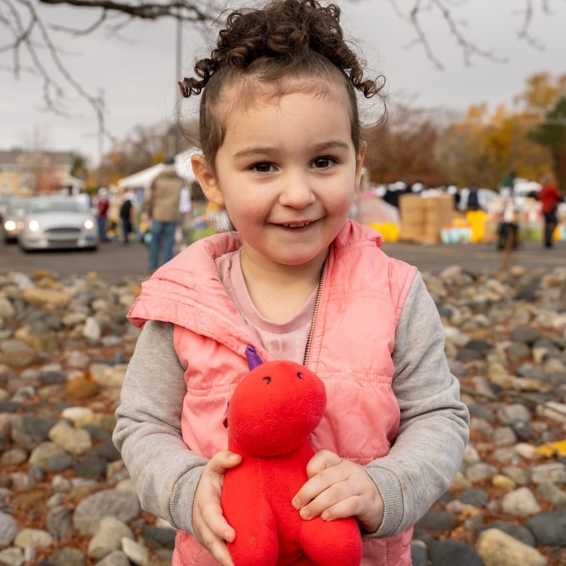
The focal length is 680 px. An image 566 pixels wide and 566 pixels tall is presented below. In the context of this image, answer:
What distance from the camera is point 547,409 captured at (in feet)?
11.6

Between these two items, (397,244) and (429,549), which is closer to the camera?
(429,549)

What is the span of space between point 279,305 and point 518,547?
4.37 feet

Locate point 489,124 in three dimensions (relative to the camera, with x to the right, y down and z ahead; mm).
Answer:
(14970, -11498, 49531)

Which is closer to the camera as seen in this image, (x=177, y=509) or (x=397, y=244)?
(x=177, y=509)

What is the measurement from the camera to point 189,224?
45.0 feet

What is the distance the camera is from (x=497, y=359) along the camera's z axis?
172 inches

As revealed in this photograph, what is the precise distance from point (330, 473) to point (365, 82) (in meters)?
0.89

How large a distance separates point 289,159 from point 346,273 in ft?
1.00

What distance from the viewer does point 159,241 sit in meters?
9.72

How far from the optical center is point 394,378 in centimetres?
144

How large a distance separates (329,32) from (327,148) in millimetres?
289

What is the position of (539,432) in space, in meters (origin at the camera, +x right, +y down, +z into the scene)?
(1.25, 0.73, 3.33)

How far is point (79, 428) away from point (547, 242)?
14015 millimetres

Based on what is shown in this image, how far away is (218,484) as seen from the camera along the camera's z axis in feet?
3.96

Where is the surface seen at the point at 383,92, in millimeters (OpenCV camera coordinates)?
(251, -478, 1715)

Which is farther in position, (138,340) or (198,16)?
(198,16)

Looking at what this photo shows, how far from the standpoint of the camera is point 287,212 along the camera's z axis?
1.36 meters

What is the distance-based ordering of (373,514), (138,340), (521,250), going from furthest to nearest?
1. (521,250)
2. (138,340)
3. (373,514)

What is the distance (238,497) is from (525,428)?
8.20 ft

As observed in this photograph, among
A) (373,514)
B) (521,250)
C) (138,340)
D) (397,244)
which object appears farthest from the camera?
(397,244)

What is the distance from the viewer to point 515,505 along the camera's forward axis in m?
2.62

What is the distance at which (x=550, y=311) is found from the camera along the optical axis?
5887 millimetres
